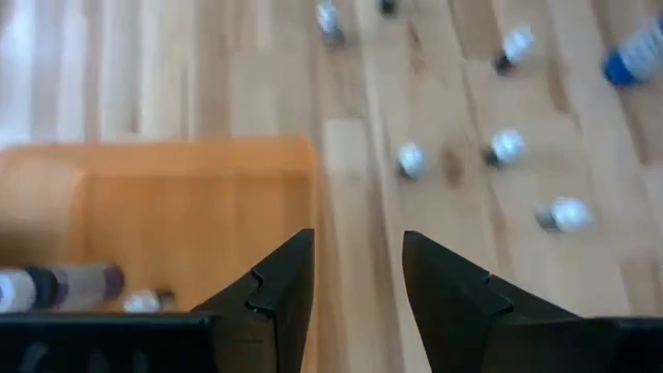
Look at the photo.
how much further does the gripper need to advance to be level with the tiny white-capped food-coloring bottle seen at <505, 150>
That'd be 16.0 cm.

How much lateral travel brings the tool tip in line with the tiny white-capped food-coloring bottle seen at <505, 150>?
Roughly 12.3 cm to the right for the tiny white-capped food-coloring bottle seen at <505, 150>.

